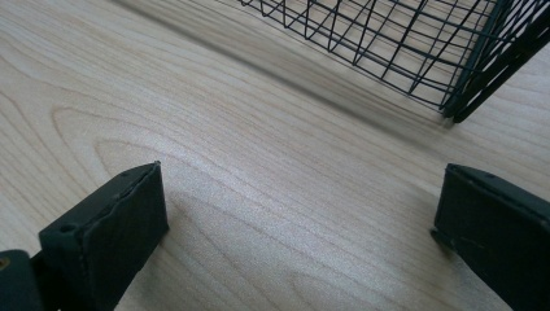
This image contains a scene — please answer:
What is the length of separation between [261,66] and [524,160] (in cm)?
11.2

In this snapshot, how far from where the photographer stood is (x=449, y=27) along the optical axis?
13.9cm

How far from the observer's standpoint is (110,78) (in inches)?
4.96

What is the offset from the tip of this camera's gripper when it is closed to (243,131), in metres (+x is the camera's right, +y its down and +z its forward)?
(-0.021, -0.016, 0.000)

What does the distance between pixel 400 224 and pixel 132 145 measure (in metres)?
0.10

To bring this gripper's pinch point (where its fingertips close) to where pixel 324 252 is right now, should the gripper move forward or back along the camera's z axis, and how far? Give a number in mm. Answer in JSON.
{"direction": "back", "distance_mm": 21}

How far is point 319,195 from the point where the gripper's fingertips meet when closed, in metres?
0.02

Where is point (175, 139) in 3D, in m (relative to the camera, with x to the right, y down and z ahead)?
(-0.039, -0.006, 0.111)

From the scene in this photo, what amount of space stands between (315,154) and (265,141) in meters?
0.02

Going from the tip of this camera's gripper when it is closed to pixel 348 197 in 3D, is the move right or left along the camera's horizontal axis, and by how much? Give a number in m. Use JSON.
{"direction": "right", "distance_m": 0.017}

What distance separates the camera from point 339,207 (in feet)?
0.32

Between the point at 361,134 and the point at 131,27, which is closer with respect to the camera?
the point at 361,134

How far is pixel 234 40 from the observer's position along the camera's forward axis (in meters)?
0.14

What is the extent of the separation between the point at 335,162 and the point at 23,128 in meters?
0.13

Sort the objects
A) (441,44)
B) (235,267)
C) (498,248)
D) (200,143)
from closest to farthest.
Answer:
(498,248) → (235,267) → (200,143) → (441,44)

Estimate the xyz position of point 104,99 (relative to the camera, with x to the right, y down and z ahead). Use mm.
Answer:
(-73, -24, 121)

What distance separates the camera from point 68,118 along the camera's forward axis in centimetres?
11.6

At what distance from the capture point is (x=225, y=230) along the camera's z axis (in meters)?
0.10

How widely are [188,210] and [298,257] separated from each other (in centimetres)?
4.1

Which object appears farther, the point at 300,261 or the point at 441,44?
the point at 441,44

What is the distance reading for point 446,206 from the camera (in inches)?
3.06

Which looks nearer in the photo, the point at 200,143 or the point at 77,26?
the point at 200,143

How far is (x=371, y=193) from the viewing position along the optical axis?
0.10 m

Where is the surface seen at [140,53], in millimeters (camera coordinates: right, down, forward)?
(-63, -48, 133)

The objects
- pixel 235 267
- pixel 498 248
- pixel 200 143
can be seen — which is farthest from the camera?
pixel 200 143

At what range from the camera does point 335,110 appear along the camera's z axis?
0.385 ft

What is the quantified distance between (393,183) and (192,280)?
3.00 inches
